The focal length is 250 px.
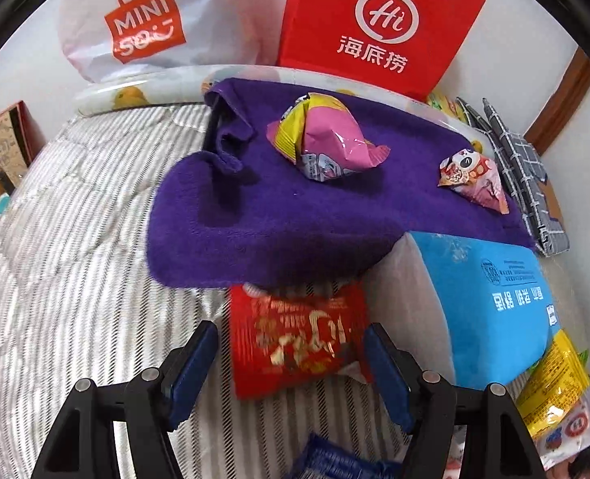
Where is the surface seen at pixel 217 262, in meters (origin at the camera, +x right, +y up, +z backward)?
(-0.036, -0.011, -0.113)

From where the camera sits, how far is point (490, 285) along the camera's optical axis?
0.095 m

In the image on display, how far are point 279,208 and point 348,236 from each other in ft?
0.202

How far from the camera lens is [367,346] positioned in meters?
0.101

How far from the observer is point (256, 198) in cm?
16.9

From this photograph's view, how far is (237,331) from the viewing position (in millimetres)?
110

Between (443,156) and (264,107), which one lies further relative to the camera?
(443,156)

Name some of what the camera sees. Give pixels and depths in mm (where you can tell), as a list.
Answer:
- red snack packet (298, 342): 103 mm
- purple towel (245, 212): 159 mm
- red paper bag (379, 34)
- pink-and-yellow packet (322, 137): 149 mm
- panda packet (475, 178): 215 mm
- white Miniso bag (144, 26)

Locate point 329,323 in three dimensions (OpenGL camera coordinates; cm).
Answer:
(1.6, -3.9, -11.1)

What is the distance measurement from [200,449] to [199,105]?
0.309 m

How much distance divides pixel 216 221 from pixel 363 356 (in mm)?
97

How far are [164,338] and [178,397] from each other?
0.184 ft

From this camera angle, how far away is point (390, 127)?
273mm

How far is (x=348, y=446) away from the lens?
0.306 ft

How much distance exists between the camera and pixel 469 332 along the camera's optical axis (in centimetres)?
8.0

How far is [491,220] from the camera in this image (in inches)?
8.89

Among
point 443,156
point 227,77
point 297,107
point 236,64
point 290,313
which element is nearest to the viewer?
point 290,313

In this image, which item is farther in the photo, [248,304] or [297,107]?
[297,107]
